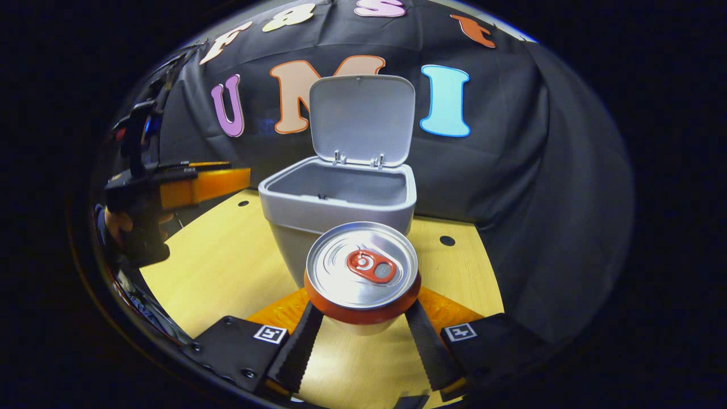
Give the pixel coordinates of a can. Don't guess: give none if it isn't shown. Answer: <361, 274>
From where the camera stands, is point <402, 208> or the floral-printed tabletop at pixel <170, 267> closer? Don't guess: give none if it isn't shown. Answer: none
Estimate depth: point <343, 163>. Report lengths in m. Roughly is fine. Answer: 0.33
